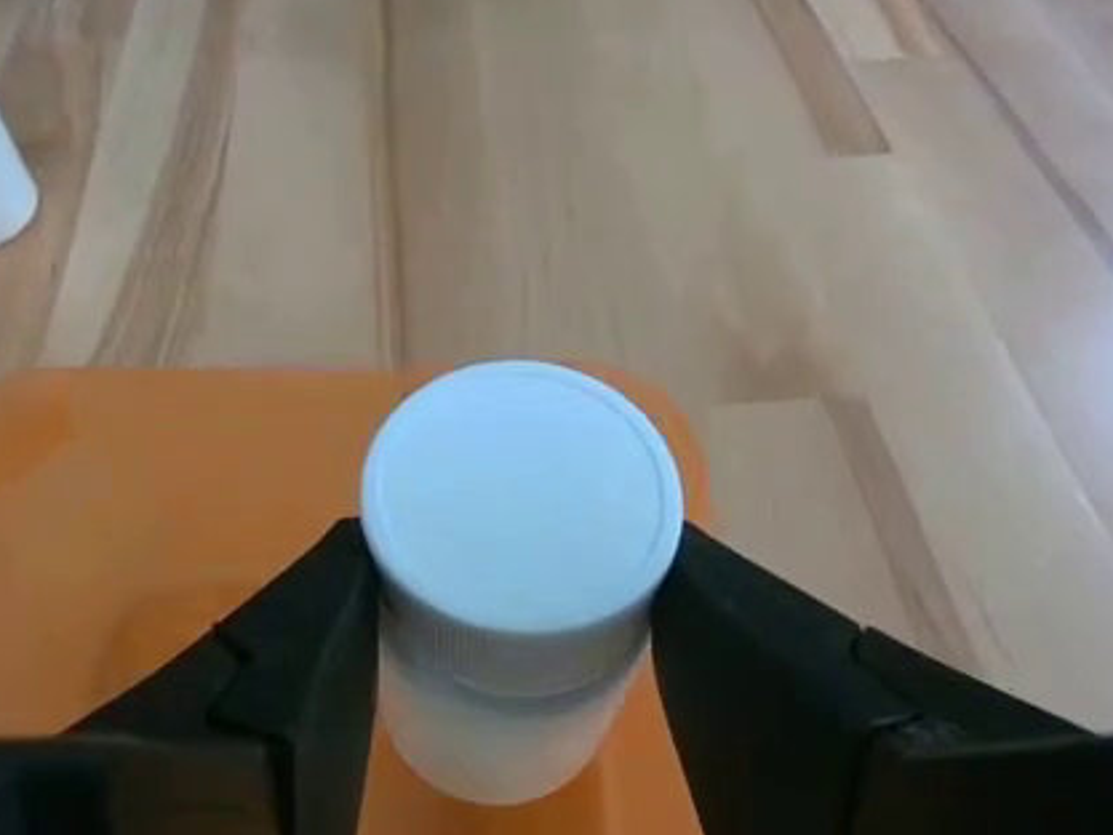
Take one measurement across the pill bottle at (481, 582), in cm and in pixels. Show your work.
Actual size ≈ 2.8 cm
Endpoints: (383, 582), (660, 582)
Size in the image = 660 − 383 = 277 px
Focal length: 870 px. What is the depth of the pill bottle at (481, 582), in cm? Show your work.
Distance from the camera = focal length × actual size ÷ size in the image = 870 × 2.8 ÷ 277 = 8.8 cm
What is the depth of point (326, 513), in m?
0.203
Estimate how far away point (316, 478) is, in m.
0.208
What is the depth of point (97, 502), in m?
0.203
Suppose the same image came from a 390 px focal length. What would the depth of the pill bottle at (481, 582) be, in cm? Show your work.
Distance from the camera = focal length × actual size ÷ size in the image = 390 × 2.8 ÷ 277 = 3.9 cm
